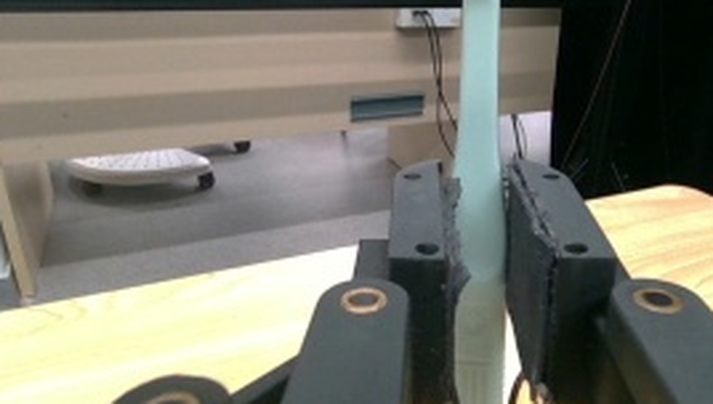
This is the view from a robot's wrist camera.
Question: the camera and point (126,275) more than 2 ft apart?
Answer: yes

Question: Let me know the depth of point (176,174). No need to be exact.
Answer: 6 ft, roughly.

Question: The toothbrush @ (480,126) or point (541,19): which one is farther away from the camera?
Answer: Farther: point (541,19)

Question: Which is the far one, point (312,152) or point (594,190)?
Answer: The farther one is point (312,152).

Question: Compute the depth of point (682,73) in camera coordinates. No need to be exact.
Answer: 4 ft from the camera.

